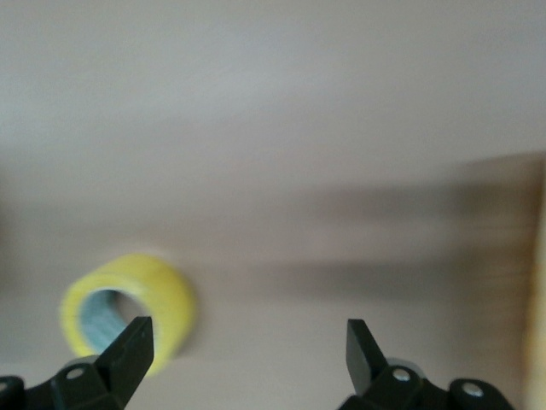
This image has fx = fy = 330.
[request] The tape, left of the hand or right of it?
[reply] left
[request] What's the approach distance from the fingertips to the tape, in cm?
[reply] 14.6
